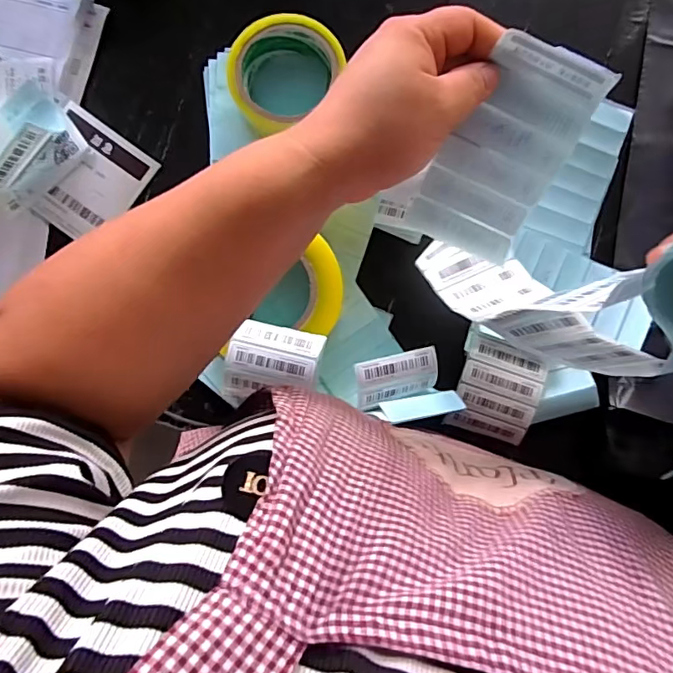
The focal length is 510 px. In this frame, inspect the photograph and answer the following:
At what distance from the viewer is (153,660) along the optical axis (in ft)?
0.533

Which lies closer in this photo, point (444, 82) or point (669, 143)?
point (444, 82)

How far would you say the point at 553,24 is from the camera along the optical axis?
42.7cm

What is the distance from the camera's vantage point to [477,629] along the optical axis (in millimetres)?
204

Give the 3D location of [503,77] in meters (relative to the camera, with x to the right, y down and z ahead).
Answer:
(0.096, -0.148, 0.267)

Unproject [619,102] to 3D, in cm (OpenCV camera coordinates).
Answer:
(26.3, -21.7, 43.1)

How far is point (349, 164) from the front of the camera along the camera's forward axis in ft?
0.790

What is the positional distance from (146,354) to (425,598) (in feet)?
0.579

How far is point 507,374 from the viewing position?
1.457 ft

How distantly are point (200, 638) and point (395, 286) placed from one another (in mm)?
329

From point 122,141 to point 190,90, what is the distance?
0.076 m

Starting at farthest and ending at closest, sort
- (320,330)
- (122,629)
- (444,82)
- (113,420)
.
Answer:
(320,330)
(113,420)
(444,82)
(122,629)

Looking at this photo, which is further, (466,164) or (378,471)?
(466,164)

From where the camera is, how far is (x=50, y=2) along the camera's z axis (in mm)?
438

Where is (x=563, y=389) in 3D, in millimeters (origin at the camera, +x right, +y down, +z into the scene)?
(199, 43, 442)

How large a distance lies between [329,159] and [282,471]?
0.143 meters

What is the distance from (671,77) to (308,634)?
0.518 metres

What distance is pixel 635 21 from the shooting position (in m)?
0.423

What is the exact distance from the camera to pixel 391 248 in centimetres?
44.7

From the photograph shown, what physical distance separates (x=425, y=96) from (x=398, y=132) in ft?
0.070

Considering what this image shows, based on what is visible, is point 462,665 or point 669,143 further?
point 669,143

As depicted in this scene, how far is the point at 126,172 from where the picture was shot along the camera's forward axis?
0.454 metres

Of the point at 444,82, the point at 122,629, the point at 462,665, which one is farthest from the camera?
the point at 444,82
